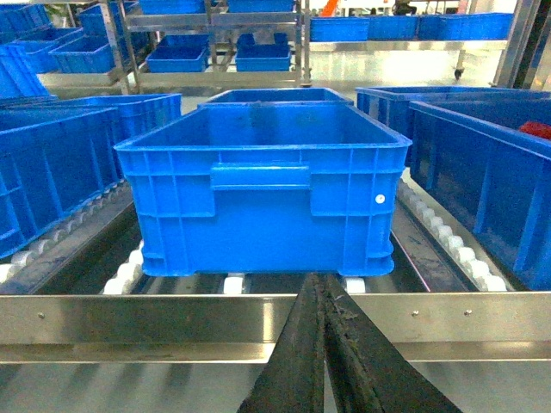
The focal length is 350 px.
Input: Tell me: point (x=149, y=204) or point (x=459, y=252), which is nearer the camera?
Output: Point (x=149, y=204).
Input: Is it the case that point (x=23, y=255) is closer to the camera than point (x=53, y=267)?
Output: No.
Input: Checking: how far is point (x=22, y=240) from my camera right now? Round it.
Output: 50 centimeters.
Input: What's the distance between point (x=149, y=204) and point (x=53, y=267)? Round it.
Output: 15 centimeters.
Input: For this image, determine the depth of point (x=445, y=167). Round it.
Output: 63 centimeters.
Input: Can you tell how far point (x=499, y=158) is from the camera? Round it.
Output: 45 centimeters.
